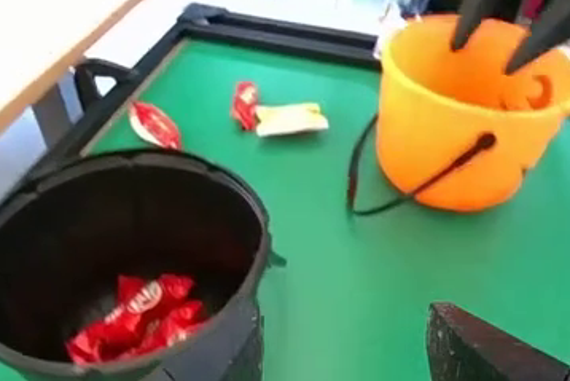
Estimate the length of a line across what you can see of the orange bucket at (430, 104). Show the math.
Actual size ≈ 15.4 cm
Opposite edges: (379, 106), (562, 122)
Size in the image = √((562 - 379)² + (122 - 106)²) = 184 px
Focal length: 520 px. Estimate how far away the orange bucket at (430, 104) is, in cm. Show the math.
Depth = focal length · actual size / size in the image = 520 · 15.4 / 184 = 43.5 cm
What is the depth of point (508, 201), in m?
0.535
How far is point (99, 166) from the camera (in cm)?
36.3
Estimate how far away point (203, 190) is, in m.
0.370
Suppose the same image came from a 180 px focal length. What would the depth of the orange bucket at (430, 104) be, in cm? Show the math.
Depth = focal length · actual size / size in the image = 180 · 15.4 / 184 = 15.1 cm
